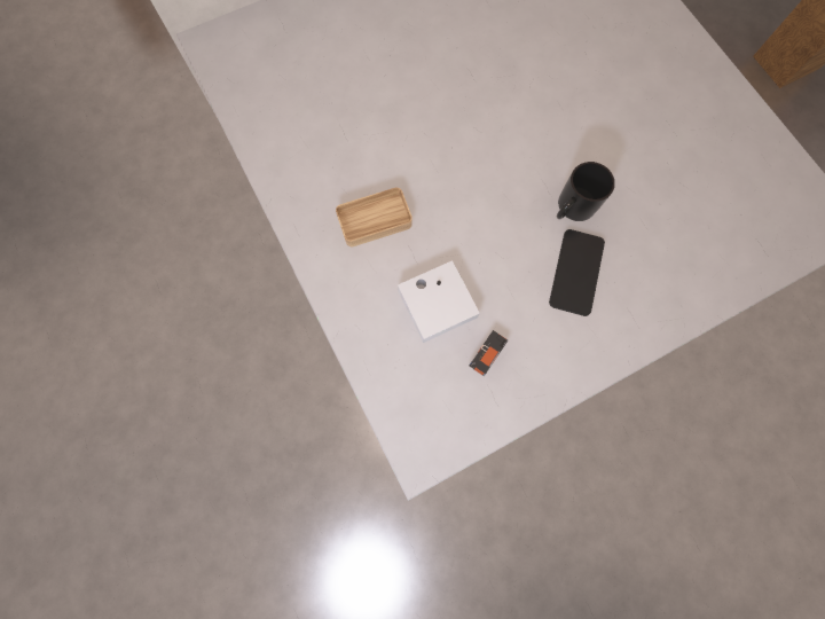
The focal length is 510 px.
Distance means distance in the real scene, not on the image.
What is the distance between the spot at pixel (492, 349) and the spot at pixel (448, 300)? 0.105 meters
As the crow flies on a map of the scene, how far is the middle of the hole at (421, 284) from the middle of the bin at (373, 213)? 0.152 meters
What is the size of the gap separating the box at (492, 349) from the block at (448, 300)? 0.033 meters
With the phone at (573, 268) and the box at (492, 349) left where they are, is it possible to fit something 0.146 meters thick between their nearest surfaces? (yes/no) no
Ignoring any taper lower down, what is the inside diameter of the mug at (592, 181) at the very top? 0.066 meters
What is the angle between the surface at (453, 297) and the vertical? 90 degrees
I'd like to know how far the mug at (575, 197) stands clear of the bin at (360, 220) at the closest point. 0.246 meters
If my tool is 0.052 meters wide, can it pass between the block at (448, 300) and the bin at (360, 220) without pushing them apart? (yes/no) yes
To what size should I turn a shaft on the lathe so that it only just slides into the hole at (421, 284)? 0.017 meters
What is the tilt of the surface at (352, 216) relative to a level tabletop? 1 degree
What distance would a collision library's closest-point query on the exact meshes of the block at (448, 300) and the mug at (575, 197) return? 0.195 meters
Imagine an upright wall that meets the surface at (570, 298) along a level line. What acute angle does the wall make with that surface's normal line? 0 degrees
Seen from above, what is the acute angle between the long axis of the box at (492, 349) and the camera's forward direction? 33 degrees
